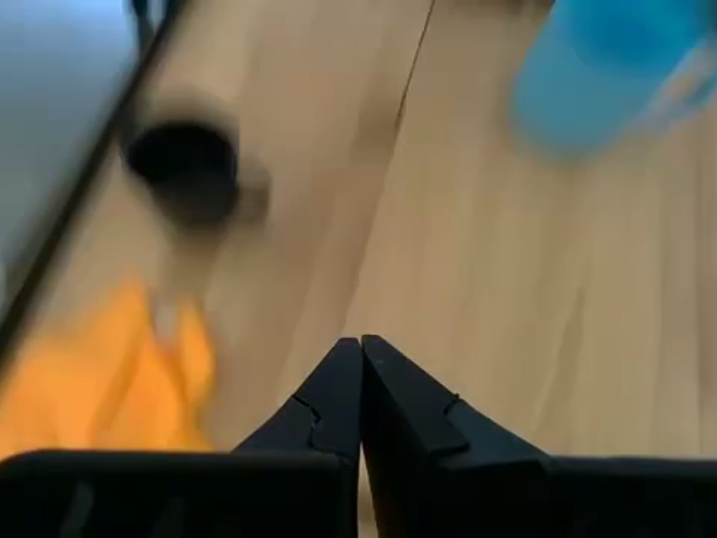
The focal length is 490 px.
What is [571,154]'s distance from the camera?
0.383m

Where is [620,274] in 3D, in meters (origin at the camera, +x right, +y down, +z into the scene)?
(0.178, 0.004, 0.347)

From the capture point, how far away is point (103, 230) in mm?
469

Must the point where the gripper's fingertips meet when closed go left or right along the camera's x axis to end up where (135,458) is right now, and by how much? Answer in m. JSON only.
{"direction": "left", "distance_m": 0.016}

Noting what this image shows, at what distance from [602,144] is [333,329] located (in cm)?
26.8

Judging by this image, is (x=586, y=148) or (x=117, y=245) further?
(x=117, y=245)

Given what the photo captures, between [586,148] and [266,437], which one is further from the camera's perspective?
[586,148]

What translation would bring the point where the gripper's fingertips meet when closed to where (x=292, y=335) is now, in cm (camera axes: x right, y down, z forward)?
(-6.4, 4.2, 34.2)

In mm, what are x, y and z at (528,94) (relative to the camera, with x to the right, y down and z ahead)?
(122, -127, 365)

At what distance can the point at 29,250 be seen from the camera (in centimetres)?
44.1

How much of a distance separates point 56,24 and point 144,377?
5.942ft

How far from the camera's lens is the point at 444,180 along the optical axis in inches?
14.18

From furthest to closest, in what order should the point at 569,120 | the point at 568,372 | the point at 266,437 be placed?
the point at 569,120 → the point at 568,372 → the point at 266,437

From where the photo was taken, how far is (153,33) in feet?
1.866

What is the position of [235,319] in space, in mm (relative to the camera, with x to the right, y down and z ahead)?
(-118, 48, 451)

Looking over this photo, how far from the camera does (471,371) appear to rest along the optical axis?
30.8 centimetres

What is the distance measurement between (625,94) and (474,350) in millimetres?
190

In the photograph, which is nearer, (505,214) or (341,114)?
(505,214)

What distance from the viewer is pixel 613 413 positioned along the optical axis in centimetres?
46.2

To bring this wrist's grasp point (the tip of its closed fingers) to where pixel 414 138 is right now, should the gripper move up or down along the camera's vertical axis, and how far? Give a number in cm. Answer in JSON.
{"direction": "up", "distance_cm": 11.9}

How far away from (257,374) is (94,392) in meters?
0.137

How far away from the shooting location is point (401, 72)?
23.53 inches

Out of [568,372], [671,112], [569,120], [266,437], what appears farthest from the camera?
[671,112]

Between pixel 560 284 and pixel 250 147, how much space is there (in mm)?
351

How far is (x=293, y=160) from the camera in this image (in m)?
0.529

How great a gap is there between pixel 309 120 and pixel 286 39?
12.9 cm

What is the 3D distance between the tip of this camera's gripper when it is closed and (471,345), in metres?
0.218
